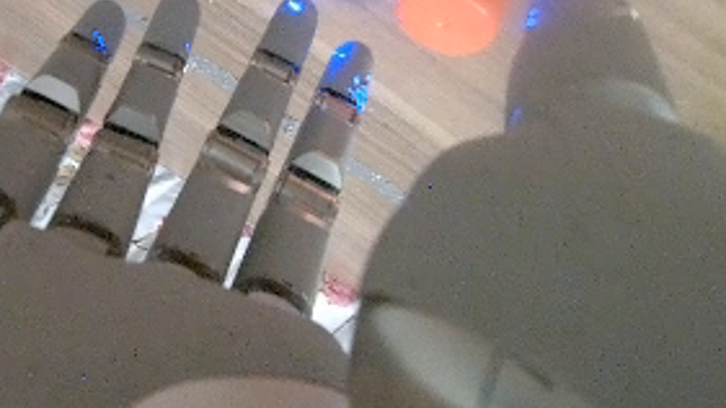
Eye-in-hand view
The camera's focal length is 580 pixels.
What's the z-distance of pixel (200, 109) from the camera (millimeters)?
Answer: 350
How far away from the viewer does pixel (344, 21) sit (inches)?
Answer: 8.4
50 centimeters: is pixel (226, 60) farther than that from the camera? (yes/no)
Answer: no
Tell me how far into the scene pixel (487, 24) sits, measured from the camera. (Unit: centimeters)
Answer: 15.0
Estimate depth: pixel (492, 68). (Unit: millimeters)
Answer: 210
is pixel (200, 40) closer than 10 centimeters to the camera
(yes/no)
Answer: no
